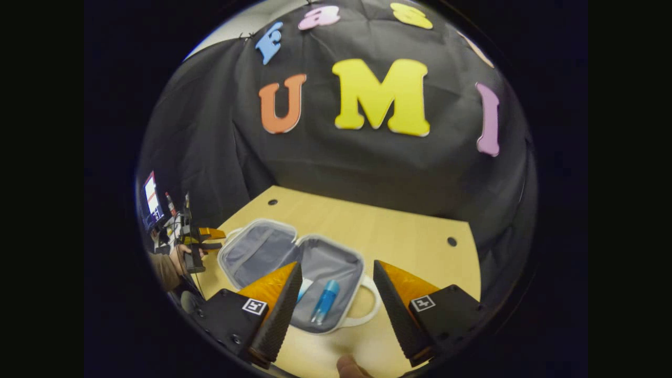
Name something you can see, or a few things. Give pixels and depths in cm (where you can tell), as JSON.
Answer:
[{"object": "blue bottle", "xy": [325, 301]}, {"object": "table", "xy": [399, 236], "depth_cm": 57.0}, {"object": "pale tube", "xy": [303, 288]}, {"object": "white handle", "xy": [370, 310], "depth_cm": 34.3}]

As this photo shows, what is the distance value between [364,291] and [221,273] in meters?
0.42

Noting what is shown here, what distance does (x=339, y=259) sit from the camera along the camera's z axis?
0.45m

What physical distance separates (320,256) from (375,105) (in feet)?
1.92

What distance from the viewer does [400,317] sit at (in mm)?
72

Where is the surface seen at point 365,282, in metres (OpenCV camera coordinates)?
(0.077, 0.224, 0.394)

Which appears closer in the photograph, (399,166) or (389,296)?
(389,296)

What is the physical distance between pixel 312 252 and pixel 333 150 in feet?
1.41

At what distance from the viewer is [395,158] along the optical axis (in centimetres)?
58.9

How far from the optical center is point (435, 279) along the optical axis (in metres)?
0.40

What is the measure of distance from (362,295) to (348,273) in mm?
81

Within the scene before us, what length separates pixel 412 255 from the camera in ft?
1.61

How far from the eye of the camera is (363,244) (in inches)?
21.35

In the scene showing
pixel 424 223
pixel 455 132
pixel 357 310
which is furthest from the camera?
pixel 424 223

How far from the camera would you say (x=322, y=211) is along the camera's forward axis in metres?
0.69

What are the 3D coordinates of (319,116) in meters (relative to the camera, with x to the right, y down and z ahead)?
(-0.058, -0.370, 0.563)

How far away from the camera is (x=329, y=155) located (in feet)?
2.13

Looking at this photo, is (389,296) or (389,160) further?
(389,160)
